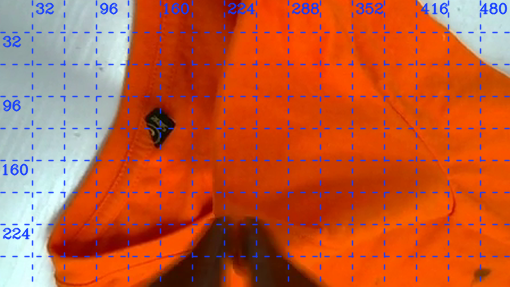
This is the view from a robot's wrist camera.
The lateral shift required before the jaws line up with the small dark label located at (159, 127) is 4 cm left.
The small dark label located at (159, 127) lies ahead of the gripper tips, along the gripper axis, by 7 cm.
